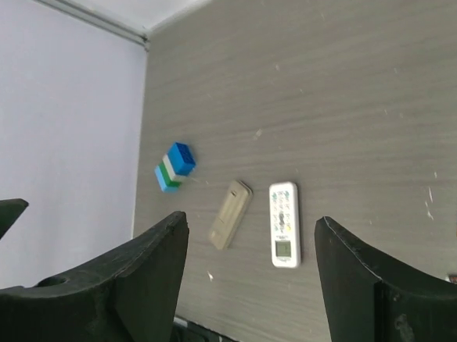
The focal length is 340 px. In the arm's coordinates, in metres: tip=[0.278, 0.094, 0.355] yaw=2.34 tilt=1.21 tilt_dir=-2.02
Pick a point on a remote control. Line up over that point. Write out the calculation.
Remote control: at (284, 219)
Where the gripper would land: (449, 233)
Gap right in the picture ≈ -0.227 m
Gap up in the picture ≈ 0.023 m
Picture right, in the arm's axes = (cos(yaw), sin(yaw)) = (cos(2.34), sin(2.34)) = (-0.696, 0.718)
Picture up, in the arm's axes = (-sin(yaw), cos(yaw)) = (-0.718, -0.696)
Move = gap right × picture right + gap up × picture up = -0.227 × (-0.696, 0.718) + 0.023 × (-0.718, -0.696) = (0.141, -0.179) m
New position = tip + move = (0.278, 0.094) + (0.141, -0.179) = (0.419, -0.085) m
Distance to move = √(0.141² + (-0.179)²) = 0.228 m
Already lined up (within 0.02 m)? 0.228 ≥ 0.02, so no
